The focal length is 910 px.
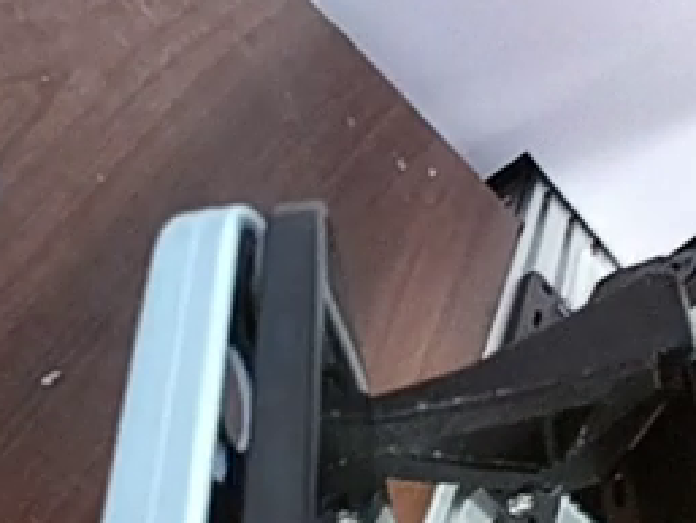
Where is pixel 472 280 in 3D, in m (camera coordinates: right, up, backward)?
(0.078, -0.012, -0.572)

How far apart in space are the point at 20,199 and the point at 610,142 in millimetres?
469

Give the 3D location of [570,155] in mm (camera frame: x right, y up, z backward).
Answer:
(174, 80, -697)

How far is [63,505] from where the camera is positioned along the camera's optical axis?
310 mm

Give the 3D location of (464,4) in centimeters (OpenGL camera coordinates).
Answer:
(8.7, 18.4, -64.0)

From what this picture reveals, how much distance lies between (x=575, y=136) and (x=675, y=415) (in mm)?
519

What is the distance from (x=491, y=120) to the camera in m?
0.69

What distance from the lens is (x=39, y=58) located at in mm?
408

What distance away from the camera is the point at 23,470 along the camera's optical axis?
306 millimetres

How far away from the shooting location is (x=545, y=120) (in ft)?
2.24

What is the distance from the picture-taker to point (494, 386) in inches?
6.98

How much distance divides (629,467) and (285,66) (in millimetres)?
399

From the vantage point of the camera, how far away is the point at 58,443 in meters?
0.32

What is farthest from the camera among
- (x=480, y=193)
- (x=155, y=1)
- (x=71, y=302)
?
(x=480, y=193)

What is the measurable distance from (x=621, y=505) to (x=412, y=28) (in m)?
0.51

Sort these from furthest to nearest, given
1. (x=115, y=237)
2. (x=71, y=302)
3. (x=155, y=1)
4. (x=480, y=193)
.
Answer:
(x=480, y=193), (x=155, y=1), (x=115, y=237), (x=71, y=302)

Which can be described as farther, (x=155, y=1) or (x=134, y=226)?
(x=155, y=1)

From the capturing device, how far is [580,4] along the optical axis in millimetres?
621

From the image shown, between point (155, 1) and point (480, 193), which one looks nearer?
point (155, 1)

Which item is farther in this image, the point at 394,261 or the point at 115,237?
the point at 394,261

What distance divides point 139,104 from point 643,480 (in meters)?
0.32

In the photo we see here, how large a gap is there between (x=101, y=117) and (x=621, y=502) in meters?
0.31

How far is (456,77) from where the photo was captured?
0.68 m
